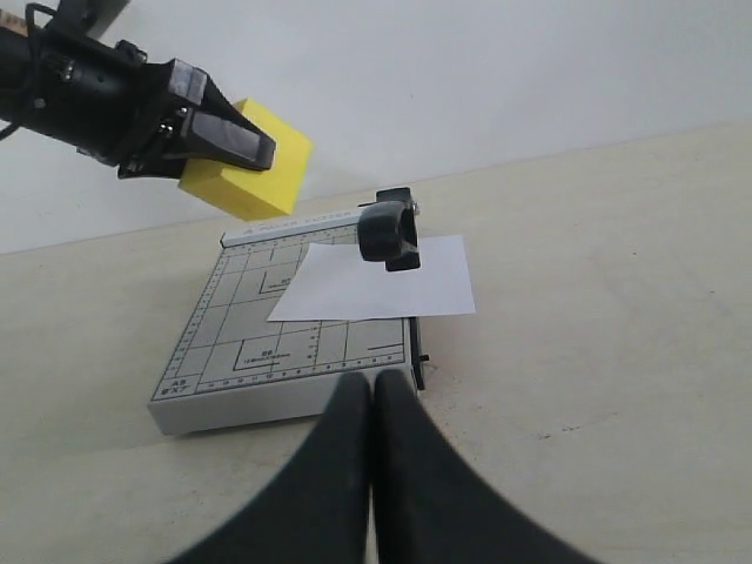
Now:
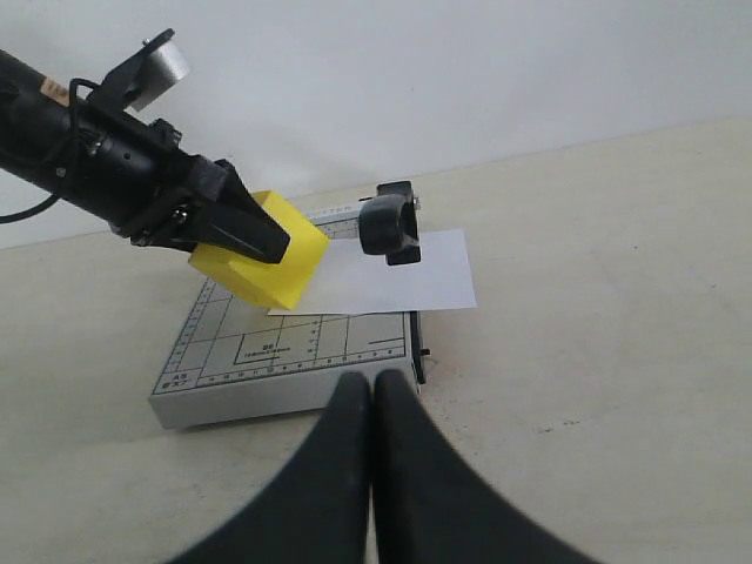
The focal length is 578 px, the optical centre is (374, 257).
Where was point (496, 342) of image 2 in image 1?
[495, 348]
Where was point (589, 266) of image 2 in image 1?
[587, 271]
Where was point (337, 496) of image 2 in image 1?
on the gripper
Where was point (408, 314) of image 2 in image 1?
[407, 320]
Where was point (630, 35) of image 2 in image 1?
[627, 42]
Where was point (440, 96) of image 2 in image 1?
[438, 103]
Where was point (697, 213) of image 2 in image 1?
[695, 218]
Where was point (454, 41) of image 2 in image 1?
[452, 48]
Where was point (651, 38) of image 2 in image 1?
[649, 44]
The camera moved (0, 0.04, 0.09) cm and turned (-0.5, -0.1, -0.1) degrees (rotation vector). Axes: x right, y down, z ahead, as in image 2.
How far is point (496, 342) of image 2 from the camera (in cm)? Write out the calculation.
Match in image 1: (495, 348)
Lens distortion: small
With the camera's turn undone = (495, 348) rotated by (0.5, 0.1, 0.1) degrees = (496, 343)
Parallax in y = 343 − 342 = 1 px, too small to triangulate
Estimated depth ≈ 41.2 cm
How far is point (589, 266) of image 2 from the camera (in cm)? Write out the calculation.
Match in image 1: (587, 271)
Lens distortion: small
With the camera's turn undone = (587, 271) rotated by (0.5, 0.1, 0.1) degrees = (588, 266)
Parallax in x = 588 − 589 = -1 px, too small to triangulate
Estimated depth ≈ 46.5 cm
